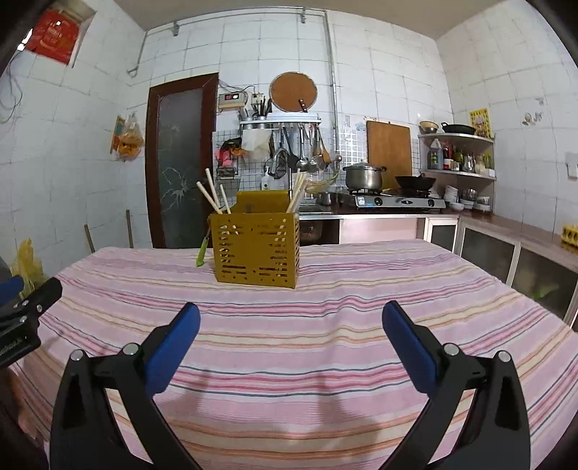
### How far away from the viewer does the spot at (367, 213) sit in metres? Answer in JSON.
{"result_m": 1.170}

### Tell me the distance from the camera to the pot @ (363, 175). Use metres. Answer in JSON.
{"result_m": 1.287}

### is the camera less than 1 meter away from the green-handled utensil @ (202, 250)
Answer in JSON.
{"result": true}

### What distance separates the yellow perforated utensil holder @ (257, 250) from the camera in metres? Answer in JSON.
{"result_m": 0.380}

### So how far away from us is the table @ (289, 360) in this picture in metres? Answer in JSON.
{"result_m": 0.210}

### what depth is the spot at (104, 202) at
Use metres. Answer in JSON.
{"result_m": 1.268}

